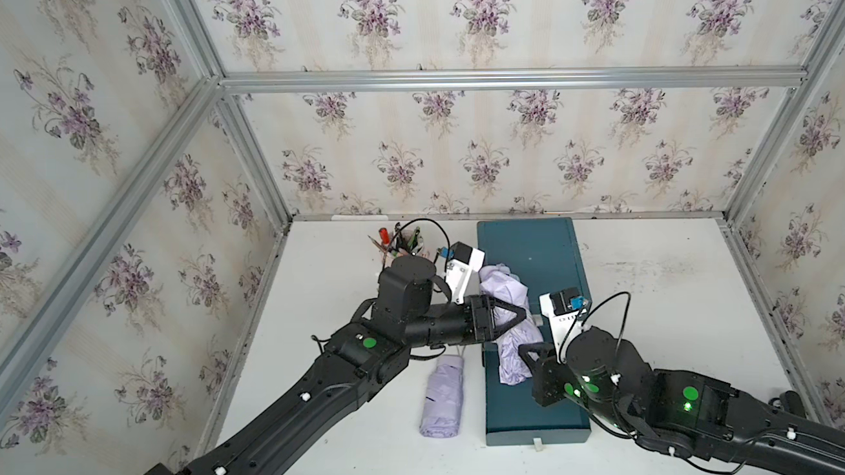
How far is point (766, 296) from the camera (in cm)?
113.8
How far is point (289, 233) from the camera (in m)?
1.203
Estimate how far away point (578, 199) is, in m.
1.249
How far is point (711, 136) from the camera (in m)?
1.105
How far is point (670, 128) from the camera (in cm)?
109.3
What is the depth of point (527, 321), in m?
0.700
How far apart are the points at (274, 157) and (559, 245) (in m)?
0.718
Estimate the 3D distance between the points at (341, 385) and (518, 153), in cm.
77.4
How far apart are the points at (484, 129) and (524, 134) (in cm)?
9.4
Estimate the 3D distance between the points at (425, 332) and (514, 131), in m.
0.634
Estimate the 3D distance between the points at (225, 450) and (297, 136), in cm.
81.3
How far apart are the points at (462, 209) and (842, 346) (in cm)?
89.0
